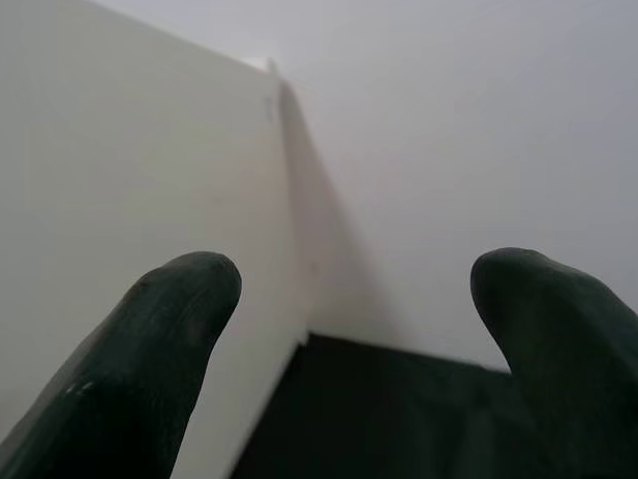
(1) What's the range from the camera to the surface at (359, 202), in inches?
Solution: 20.2
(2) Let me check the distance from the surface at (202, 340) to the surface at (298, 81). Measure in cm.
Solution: 42.8
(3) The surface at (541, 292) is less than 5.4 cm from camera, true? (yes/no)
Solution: No.
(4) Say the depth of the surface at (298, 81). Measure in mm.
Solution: 461
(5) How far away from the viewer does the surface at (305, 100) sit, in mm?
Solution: 467
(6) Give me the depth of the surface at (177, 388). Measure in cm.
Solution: 6.9
